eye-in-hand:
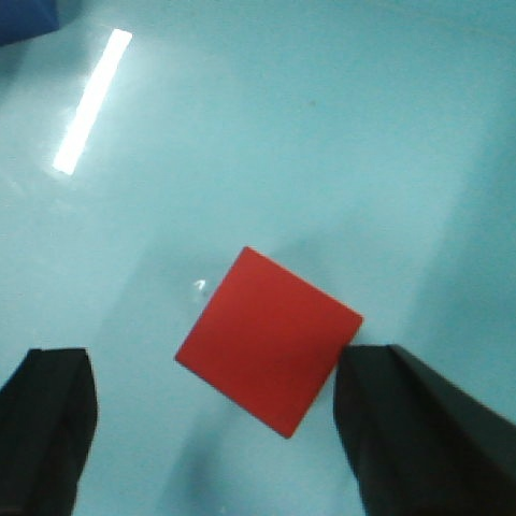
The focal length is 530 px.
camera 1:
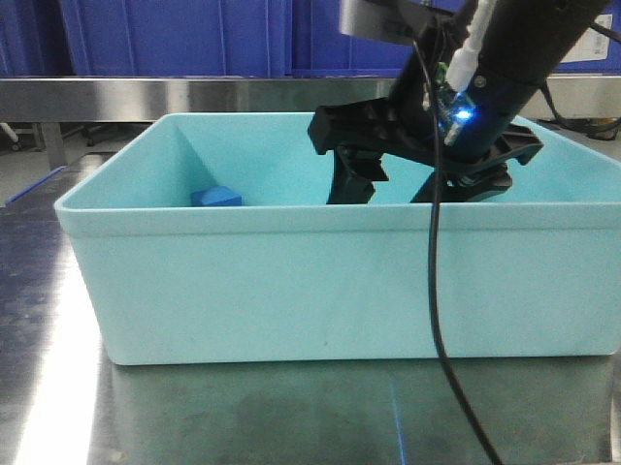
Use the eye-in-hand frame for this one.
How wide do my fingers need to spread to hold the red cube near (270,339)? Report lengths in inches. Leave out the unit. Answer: 1.4
